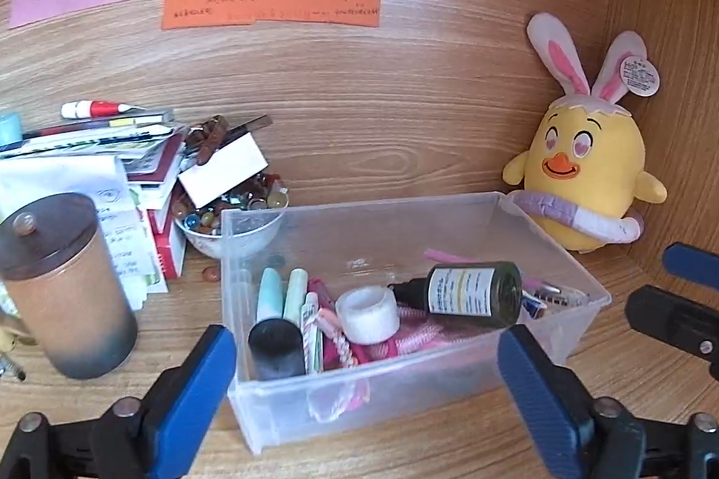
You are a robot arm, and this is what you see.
(1) Quick check: the white tape roll wider than 0.063 m?
Solution: No
(2) Which one is closer to the lens, the yellow chick plush or the brown mug, in this image?
Solution: brown mug
